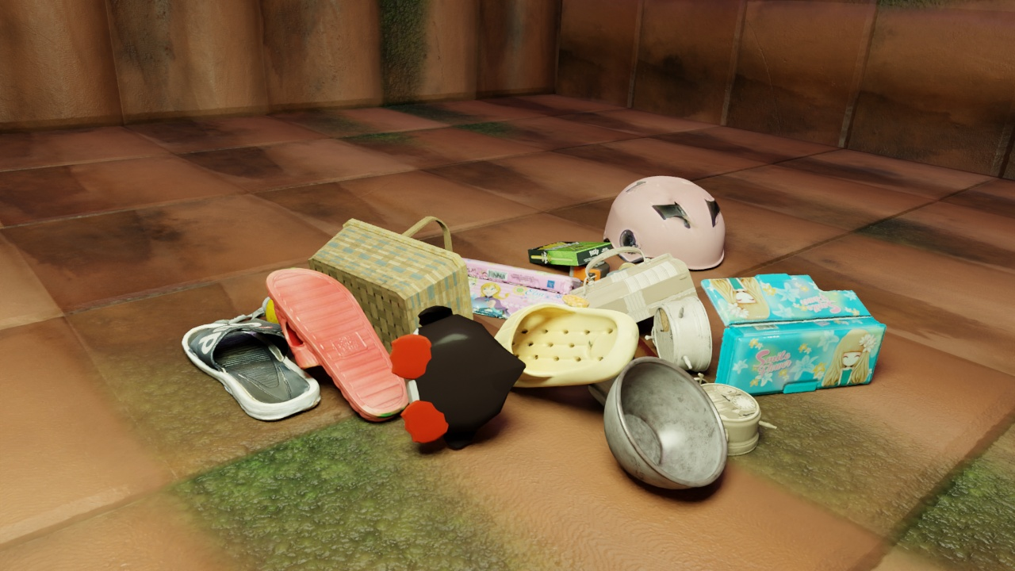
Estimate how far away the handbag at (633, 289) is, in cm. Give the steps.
Endpoints: (590, 261), (695, 295)
Actual size: about 17.1 cm
Size in pixels = sqrt((695 - 590)^2 + (295 - 261)^2) = 110 px
Focal length: about 730 px
Distance = focal length * actual size / size in pixels = 730 * 17.1 / 110 = 113.5 cm
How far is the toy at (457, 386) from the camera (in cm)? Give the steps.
Endpoints: (492, 335), (406, 430)
Actual size: about 15.1 cm
Size in pixels = sqrt((492 - 406)^2 + (430 - 335)^2) = 128 px
Distance = focal length * actual size / size in pixels = 730 * 15.1 / 128 = 86.1 cm
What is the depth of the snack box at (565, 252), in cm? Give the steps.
Endpoints: (529, 249), (612, 248)
Actual size: about 15.1 cm
Size in pixels = sqrt((612 - 529)^2 + (249 - 248)^2) = 83 px
Distance = focal length * actual size / size in pixels = 730 * 15.1 / 83 = 132.8 cm
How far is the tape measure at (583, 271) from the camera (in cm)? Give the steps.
Endpoints: (569, 275), (610, 269)
Actual size: about 7.4 cm
Size in pixels = sqrt((610 - 569)^2 + (275 - 269)^2) = 41 px
Distance = focal length * actual size / size in pixels = 730 * 7.4 / 41 = 131.8 cm
